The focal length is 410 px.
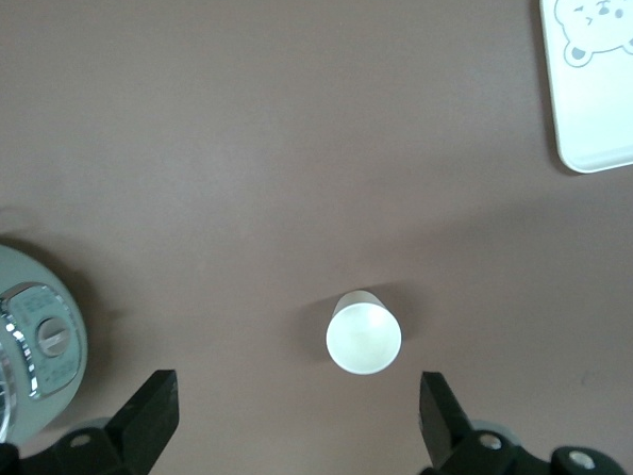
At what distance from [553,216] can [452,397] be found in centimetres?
42.9

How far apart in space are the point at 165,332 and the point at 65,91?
30.9 centimetres

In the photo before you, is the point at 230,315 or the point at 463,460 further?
the point at 230,315

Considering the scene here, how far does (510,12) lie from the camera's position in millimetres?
443

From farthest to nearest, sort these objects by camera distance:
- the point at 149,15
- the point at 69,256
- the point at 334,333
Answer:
the point at 69,256 → the point at 149,15 → the point at 334,333

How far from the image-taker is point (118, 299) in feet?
1.697

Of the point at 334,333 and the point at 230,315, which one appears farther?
the point at 230,315

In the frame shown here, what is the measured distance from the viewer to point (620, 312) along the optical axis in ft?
1.612

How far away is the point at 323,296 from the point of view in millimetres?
505

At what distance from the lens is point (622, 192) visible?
468 millimetres

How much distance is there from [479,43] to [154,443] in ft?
1.585

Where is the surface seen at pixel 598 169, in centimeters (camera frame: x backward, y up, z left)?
(-45.4, 7.6, -31.7)

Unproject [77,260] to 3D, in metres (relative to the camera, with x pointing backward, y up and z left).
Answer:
(-0.511, -0.028, 0.295)

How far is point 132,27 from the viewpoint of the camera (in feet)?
1.520

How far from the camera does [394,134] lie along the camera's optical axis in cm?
47.0

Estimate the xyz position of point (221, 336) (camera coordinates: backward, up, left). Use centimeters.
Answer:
(-51.9, -12.4, 11.9)

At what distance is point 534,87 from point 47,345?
23.26 inches

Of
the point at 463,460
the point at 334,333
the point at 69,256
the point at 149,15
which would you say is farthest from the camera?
the point at 69,256

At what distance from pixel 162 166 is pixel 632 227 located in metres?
0.558

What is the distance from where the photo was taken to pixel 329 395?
20.70 inches

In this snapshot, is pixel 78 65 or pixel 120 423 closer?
pixel 120 423

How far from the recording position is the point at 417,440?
20.90 inches

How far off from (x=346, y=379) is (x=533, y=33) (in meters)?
0.458
